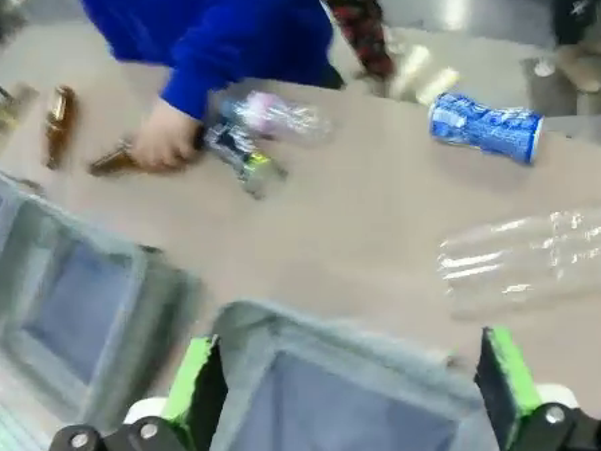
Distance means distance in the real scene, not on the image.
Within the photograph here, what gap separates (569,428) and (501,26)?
198.9 cm

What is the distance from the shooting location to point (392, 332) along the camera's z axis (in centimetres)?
47.4

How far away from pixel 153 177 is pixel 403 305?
0.416 meters

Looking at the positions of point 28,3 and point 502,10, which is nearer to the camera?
point 502,10

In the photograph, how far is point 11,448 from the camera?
0.716 metres

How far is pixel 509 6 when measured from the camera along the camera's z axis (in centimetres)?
174.9

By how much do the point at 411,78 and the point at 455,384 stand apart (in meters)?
1.563

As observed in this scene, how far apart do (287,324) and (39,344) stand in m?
0.385

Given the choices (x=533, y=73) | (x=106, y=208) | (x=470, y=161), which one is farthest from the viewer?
(x=533, y=73)

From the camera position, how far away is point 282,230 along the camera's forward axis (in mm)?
574

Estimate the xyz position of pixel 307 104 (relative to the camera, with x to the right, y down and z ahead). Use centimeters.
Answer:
(0.9, -16.8, 65.6)

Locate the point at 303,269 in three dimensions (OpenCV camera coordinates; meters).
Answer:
(0.003, 0.049, 0.541)

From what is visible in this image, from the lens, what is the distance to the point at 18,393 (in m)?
0.599

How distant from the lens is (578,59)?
4.791 feet

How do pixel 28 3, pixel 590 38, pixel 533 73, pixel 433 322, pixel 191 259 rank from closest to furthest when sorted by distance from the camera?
pixel 433 322
pixel 191 259
pixel 590 38
pixel 533 73
pixel 28 3

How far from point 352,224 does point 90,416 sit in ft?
1.181

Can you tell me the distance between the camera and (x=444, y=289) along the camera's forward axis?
1.563 ft

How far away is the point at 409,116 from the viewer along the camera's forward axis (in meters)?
0.589

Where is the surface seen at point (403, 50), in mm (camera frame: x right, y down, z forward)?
(405, -703, 1818)

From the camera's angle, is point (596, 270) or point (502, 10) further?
point (502, 10)

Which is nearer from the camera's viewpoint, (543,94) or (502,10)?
(543,94)

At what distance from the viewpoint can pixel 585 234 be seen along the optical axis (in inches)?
17.52

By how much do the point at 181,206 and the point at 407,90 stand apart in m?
1.299
